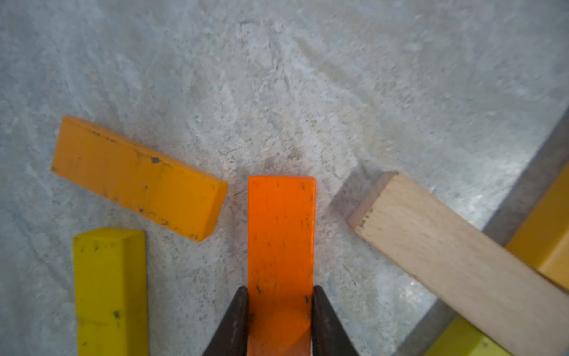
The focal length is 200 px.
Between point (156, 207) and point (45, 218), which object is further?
point (45, 218)

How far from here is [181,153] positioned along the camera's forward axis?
105 mm

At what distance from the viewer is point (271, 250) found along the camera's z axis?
0.277 feet

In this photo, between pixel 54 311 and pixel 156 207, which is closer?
pixel 156 207

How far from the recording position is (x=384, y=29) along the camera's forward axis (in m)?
0.089

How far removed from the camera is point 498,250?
0.249 feet

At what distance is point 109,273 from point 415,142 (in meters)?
0.158

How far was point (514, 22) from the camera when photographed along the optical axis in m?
0.083

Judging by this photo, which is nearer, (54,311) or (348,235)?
(348,235)

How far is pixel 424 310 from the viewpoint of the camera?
3.68 inches

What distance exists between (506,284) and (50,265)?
23.2 centimetres

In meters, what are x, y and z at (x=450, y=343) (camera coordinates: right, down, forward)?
(0.074, 0.066, 0.087)

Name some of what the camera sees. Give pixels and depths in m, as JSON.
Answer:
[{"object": "bright orange block", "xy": [280, 246], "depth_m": 0.084}, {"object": "yellow block", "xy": [111, 293], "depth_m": 0.098}, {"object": "amber block", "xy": [138, 178], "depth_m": 0.094}]

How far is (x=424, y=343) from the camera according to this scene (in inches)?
3.71

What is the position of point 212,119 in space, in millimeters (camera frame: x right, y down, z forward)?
(-35, -30, 102)

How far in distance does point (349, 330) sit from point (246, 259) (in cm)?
6.1

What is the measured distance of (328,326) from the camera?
6.8 cm

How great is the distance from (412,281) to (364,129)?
0.070 metres
